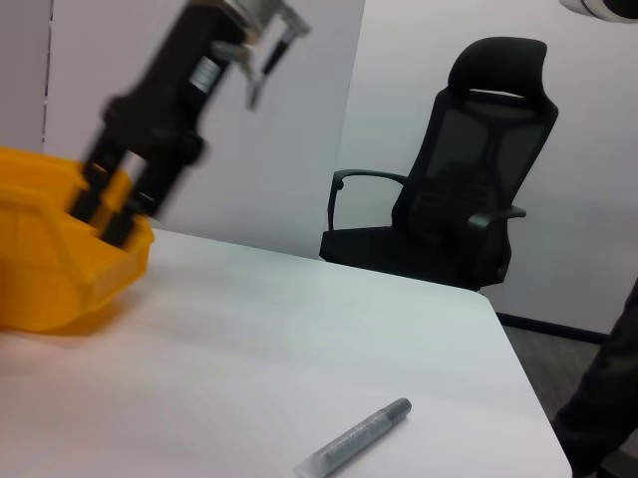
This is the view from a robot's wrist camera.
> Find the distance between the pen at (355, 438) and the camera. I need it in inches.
15.4
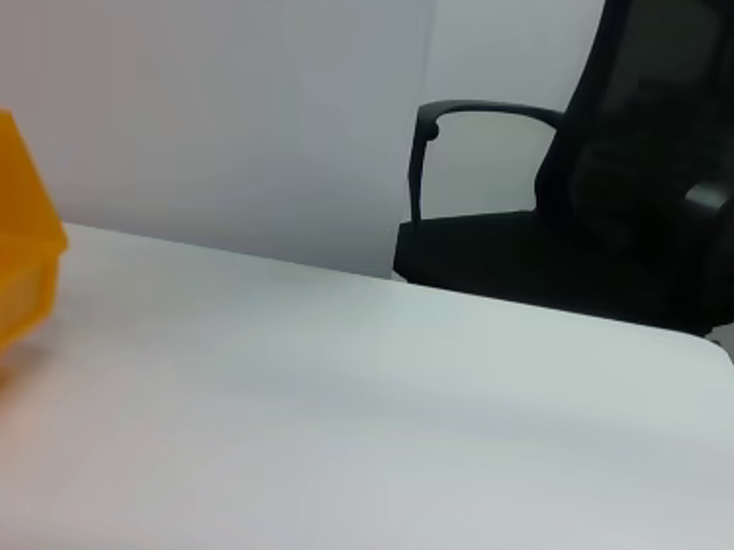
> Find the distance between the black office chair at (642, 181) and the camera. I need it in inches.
87.4
